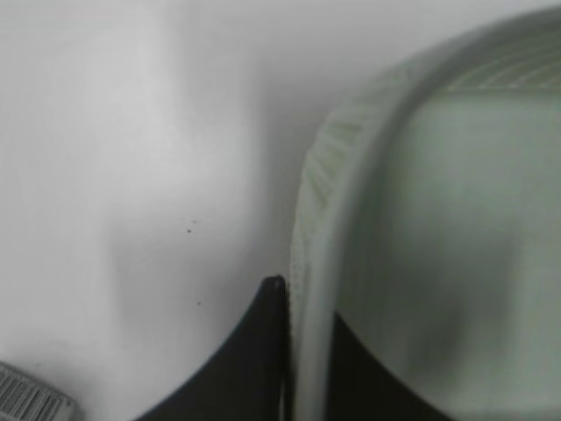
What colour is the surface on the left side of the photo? The surface on the left is a pale greyish white.
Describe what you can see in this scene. A pale, rounded container with a ribbed side and a smooth rim fills much of the right side, resting on a light surface. A dark shape, probably the gripper, is at the bottom around the container's edge, and part of a grey ridged object shows in the lower left corner. The view is close up and rather blurry.
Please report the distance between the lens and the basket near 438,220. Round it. 0.16 meters
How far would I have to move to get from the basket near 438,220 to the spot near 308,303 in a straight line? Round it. 0.08 meters
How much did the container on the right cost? I can't tell what the container cost from the photo.
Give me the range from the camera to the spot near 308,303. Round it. 0.10 meters
